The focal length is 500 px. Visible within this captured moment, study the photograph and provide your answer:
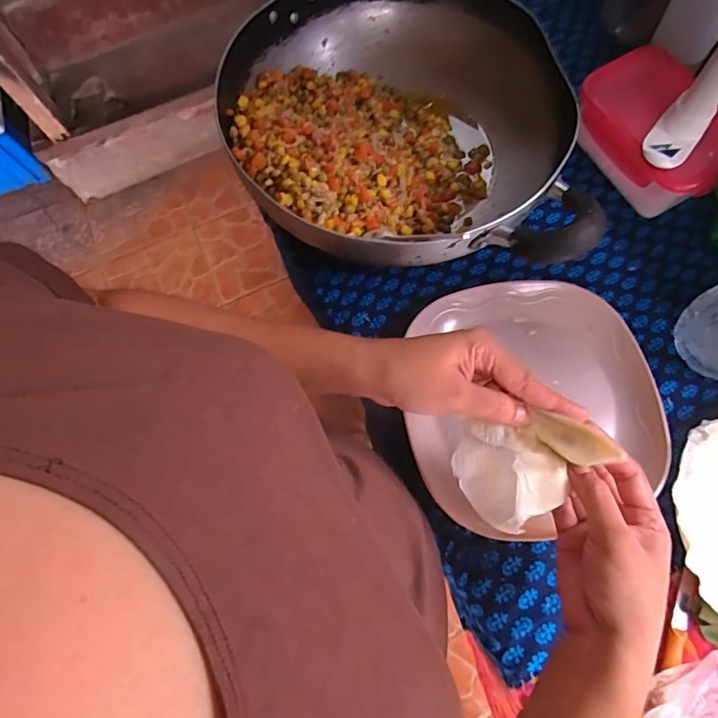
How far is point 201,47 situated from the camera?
156.1 centimetres

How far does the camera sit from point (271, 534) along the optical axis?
0.212 metres

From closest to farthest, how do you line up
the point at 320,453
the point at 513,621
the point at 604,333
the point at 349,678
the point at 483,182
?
the point at 349,678 < the point at 320,453 < the point at 513,621 < the point at 604,333 < the point at 483,182

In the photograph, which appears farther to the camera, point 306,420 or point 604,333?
point 604,333

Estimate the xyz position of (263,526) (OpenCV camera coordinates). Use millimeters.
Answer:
(-37, 66, 212)

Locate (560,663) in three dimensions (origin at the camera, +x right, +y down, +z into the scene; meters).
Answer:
(0.123, 0.181, 0.309)

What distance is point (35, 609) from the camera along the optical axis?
155mm

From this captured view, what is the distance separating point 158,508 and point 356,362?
167 millimetres

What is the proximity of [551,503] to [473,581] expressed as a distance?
113 mm

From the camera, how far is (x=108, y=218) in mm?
1545

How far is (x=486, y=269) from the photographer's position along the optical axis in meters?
0.482

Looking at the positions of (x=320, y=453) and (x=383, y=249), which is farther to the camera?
(x=383, y=249)

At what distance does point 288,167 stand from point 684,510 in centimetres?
42.6

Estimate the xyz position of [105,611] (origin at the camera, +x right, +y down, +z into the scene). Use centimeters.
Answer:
(-7.5, 7.5, 16.4)

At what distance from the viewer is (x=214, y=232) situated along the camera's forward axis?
148.8cm

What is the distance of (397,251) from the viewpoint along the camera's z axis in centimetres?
38.6

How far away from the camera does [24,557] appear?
159 millimetres

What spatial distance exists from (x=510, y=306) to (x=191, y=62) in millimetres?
1599

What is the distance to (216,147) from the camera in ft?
5.156

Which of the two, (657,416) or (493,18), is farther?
(493,18)

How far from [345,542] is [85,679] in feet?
0.353

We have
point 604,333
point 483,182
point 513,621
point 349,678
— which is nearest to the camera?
point 349,678

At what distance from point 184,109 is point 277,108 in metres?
1.129
